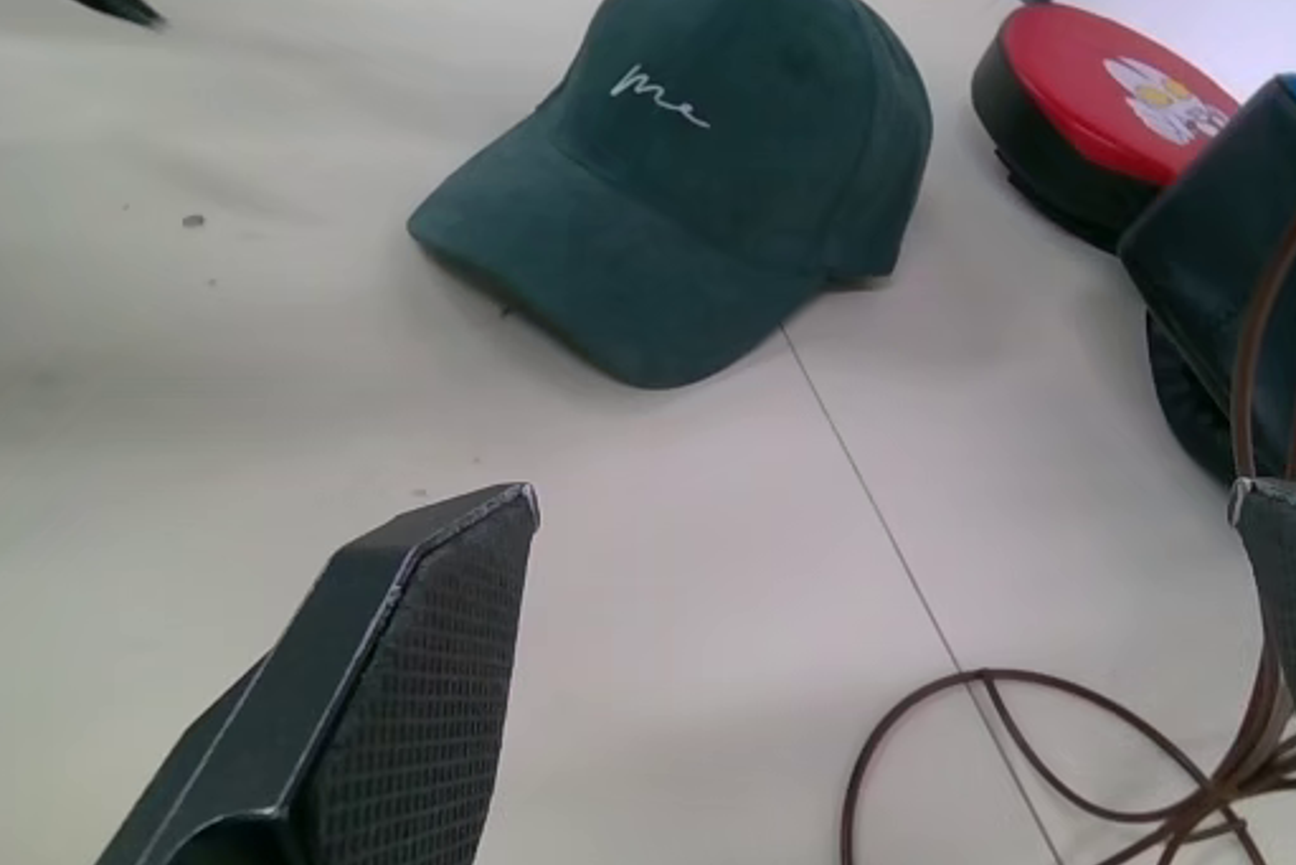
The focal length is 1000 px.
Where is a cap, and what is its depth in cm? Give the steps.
Pixel: (719, 161)
Edges: (574, 60), (823, 284)
Size in the image = √((823 - 574)² + (284 - 60)²) = 335 px
Physical size ≈ 15.1 cm
Depth = focal length · physical size / size in the image = 1000 · 15.1 / 335 = 45.1 cm
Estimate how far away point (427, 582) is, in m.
0.075
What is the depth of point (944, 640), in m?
0.385
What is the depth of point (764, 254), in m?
0.439
